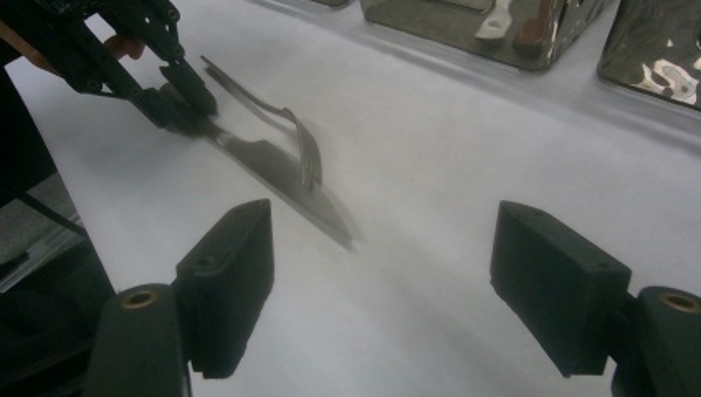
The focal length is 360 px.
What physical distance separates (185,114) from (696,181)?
0.31 metres

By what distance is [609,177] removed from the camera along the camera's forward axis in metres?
0.16

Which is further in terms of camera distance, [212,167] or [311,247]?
[212,167]

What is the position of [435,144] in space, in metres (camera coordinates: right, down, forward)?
(0.048, -0.030, 0.200)

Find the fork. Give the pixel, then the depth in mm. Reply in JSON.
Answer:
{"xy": [309, 153], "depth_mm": 221}

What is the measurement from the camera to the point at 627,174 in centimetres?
16.3

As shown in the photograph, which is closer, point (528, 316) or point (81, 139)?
point (528, 316)

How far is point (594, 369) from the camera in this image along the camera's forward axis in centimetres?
7.2

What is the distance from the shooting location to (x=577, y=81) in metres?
0.20

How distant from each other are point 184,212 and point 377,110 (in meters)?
0.14

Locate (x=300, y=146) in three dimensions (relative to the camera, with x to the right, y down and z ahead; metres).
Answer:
(-0.031, -0.033, 0.227)

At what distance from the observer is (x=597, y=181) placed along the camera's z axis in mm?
165

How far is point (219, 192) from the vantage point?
0.729 feet

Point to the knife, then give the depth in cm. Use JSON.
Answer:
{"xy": [290, 177], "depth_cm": 21.4}

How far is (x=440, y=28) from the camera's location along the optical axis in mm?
233

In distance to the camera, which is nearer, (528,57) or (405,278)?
(405,278)

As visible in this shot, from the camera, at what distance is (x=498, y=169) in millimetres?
182

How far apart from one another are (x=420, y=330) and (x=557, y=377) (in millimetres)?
51

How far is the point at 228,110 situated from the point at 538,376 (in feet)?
0.81
